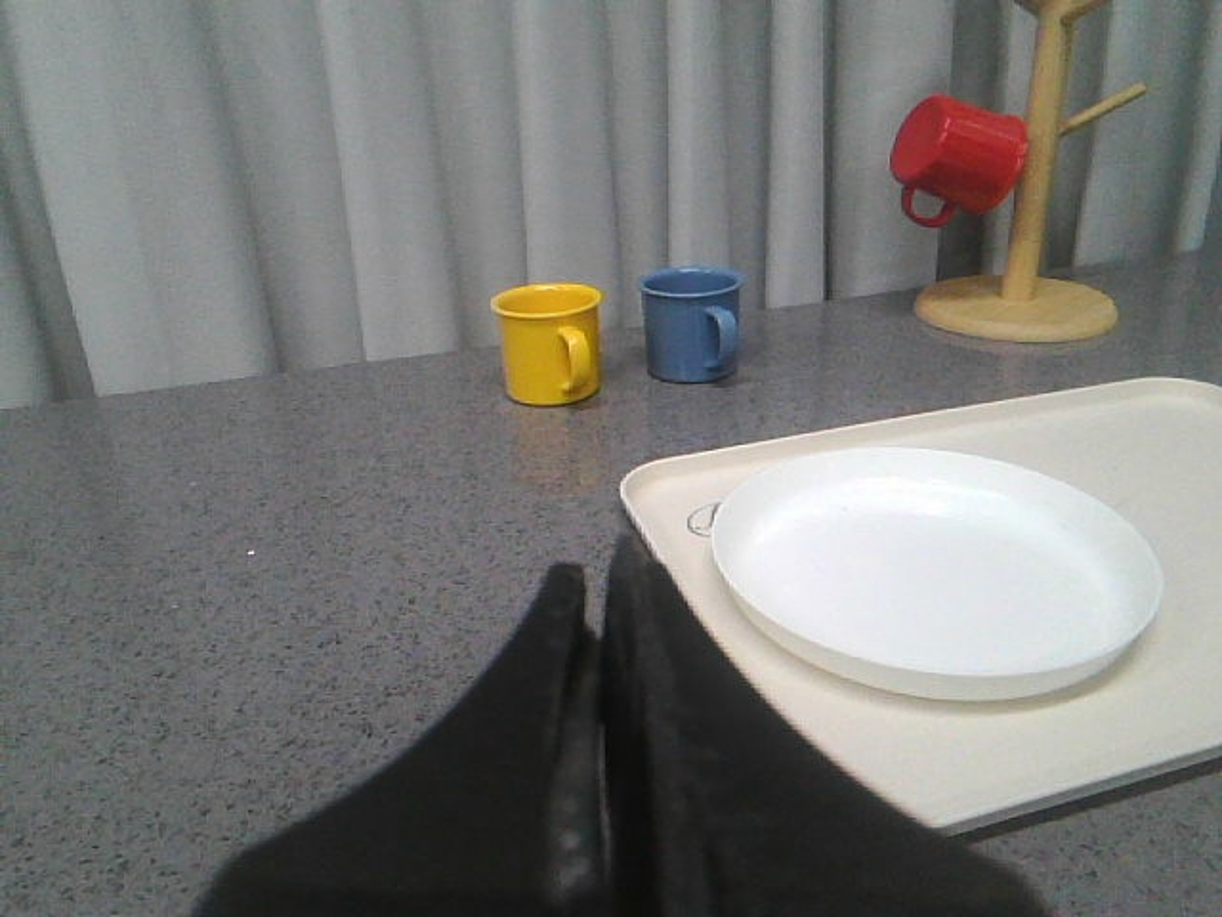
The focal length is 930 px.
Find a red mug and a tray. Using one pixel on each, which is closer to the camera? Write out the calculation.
Red mug: at (961, 153), depth ≈ 67.2 cm
Tray: at (1135, 444), depth ≈ 53.5 cm
Comparison: 53.5 < 67.2
Closer to the camera: tray
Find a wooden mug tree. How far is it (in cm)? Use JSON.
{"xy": [1020, 304], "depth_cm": 75.8}
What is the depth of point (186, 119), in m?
0.655
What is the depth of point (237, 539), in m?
0.492
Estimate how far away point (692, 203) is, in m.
0.768
